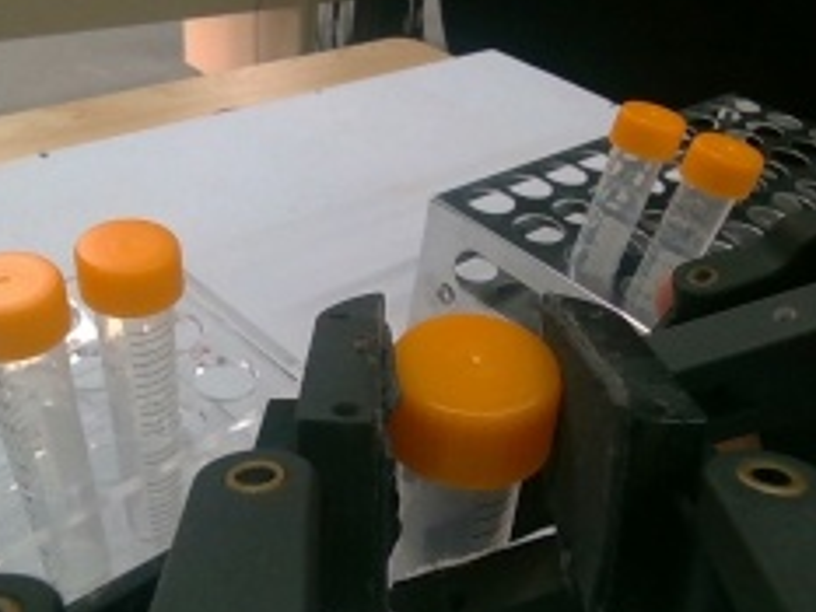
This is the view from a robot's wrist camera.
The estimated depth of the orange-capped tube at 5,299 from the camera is 14 cm.
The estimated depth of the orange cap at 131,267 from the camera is 15 cm.
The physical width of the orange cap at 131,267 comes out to 2 cm.
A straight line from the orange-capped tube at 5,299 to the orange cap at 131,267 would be 2 cm long.
